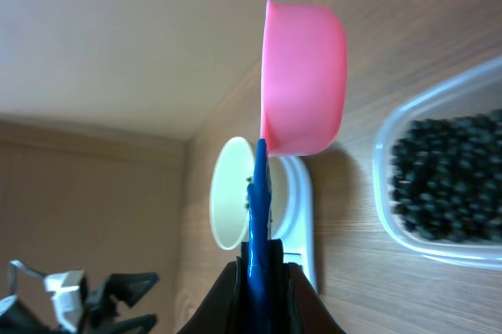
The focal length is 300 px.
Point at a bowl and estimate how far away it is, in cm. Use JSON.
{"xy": [495, 84], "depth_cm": 18.6}
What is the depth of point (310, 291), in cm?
7.2
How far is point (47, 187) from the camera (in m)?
0.97
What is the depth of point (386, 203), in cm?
23.6
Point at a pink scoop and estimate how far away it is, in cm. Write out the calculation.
Position in the image: (303, 57)
Endpoints: (261, 78), (345, 81)
Size in the image = √((345 − 261)² + (81 − 78)²) = 84 px
Real size ≈ 3.4 cm
Depth = focal length × real size / size in the image = 300 × 3.4 / 84 = 12.1 cm
